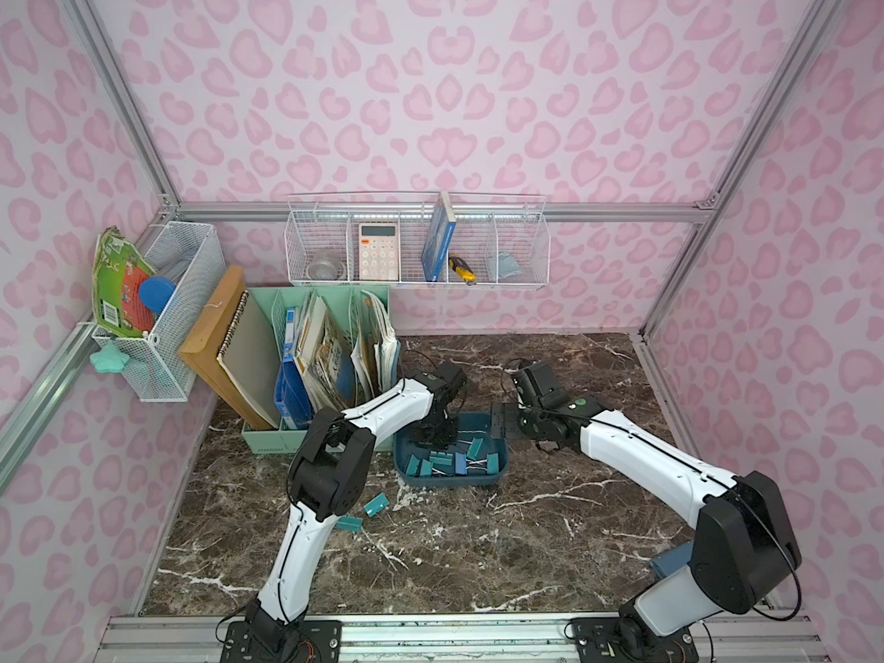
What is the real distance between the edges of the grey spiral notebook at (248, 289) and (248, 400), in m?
0.241
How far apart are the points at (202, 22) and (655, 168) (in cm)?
90.4
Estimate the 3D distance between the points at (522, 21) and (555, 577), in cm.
99.7
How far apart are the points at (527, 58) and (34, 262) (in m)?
0.874
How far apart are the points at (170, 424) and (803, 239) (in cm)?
132.0
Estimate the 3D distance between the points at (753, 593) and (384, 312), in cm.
71.4
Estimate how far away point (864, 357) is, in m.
0.678
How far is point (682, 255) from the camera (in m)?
1.064
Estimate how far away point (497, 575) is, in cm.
82.4
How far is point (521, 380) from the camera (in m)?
0.703
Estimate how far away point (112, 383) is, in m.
0.795
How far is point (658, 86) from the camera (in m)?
0.811
